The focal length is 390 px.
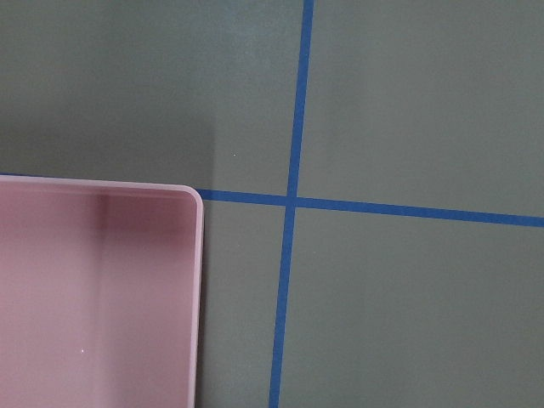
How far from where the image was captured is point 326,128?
397 mm

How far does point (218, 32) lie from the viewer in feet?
1.274

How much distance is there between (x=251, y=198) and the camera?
1.293 feet

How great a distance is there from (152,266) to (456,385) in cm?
33.8

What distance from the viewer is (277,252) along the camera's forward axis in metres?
0.397

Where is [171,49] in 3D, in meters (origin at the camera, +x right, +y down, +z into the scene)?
(-0.100, -0.150, 0.386)

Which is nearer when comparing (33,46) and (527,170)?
(33,46)

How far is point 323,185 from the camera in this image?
1.307ft

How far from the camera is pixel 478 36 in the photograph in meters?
0.405

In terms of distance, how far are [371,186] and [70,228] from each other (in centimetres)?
30.0

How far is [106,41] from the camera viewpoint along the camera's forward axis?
1.252 feet

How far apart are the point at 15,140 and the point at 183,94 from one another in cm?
16.6

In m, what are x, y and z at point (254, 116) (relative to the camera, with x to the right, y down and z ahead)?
(-0.018, -0.087, 0.392)

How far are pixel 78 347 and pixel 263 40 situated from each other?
352 mm

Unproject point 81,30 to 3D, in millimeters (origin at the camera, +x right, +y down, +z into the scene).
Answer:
(-186, -167, 380)

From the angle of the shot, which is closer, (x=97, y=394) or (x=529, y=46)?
(x=97, y=394)

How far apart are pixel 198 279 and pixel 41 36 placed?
0.288m

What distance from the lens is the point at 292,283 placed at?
399 millimetres

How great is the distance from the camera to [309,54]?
1.295ft

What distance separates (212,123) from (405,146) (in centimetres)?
19.7
